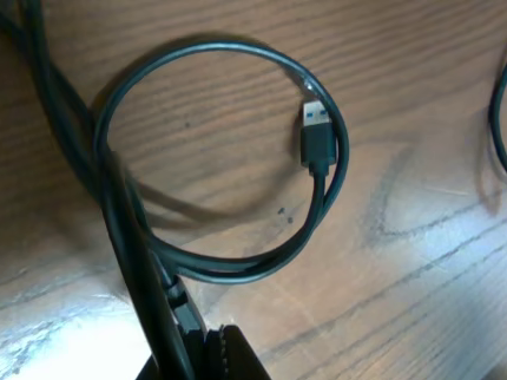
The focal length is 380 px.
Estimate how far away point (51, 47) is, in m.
0.130
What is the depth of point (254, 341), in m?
0.172
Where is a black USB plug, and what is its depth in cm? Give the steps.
Position in the image: (316, 131)
Edge pixels: (301, 138), (334, 138)
Size in pixels = 334 − 301 = 33 px
Physical size ≈ 1.5 cm
Distance = focal length × physical size ÷ size in pixels = 380 × 1.5 ÷ 33 = 17.3 cm
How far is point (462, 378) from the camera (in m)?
0.238
